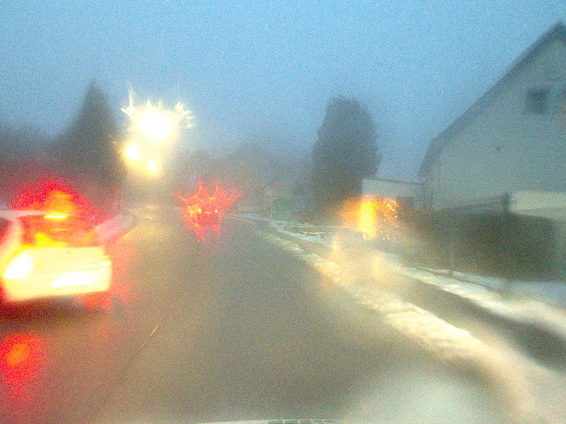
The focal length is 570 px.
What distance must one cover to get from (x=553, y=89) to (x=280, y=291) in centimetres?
1743

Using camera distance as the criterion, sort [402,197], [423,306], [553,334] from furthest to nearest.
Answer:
[402,197]
[423,306]
[553,334]

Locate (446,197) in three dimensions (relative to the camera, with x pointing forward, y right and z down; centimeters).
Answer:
(2345, 673, -58)

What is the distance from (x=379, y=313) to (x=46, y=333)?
4.77 m

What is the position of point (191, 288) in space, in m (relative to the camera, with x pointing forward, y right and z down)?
(10.87, -1.73, 1.39)

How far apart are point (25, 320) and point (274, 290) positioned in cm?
492

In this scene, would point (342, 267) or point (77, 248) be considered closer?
point (77, 248)

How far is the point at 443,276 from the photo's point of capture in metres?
12.8

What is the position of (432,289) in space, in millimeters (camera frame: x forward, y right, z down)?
(10783, 2814, 1398)

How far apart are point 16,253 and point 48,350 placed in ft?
6.15

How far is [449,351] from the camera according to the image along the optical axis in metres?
6.29

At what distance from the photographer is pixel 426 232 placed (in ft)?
50.7

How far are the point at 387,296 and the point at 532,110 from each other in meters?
16.7

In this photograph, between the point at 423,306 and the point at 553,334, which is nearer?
the point at 553,334

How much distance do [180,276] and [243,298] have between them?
3231 millimetres

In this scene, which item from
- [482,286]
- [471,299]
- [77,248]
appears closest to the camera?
[77,248]

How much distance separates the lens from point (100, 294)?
8.01 meters

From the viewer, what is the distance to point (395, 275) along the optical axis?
44.0ft

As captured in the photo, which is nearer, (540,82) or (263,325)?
(263,325)

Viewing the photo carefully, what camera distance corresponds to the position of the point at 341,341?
6864 millimetres

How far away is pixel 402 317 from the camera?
8146 millimetres

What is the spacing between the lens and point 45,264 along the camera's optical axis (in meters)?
7.61

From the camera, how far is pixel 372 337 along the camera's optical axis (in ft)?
23.4
